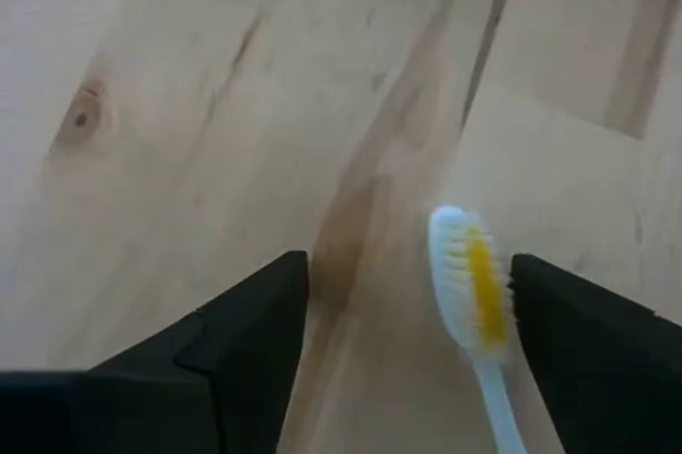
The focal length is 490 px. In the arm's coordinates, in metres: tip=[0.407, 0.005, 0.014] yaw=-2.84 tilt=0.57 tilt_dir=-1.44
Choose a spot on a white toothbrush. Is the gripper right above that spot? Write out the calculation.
White toothbrush: at (471, 281)
Where the gripper would land: (407, 272)
Gap right in the image ≈ 0.015 m
Gap up in the image ≈ -0.002 m
Image right, in the arm's axes = (cos(yaw), sin(yaw)) = (cos(-2.84), sin(-2.84)) = (-0.955, -0.297)
Image up, in the arm's axes = (-sin(yaw), cos(yaw)) = (0.297, -0.955)
Move = gap right × image right + gap up × image up = 0.015 × (-0.955, -0.297) + (-0.002) × (0.297, -0.955) = (-0.015, -0.003) m
Target = tip + move = (0.407, 0.005) + (-0.015, -0.003) = (0.392, 0.002) m
Distance to move = √((-0.015)² + (-0.003)²) = 0.015 m
Lined up (within 0.02 m)? 0.015 < 0.02, so yes
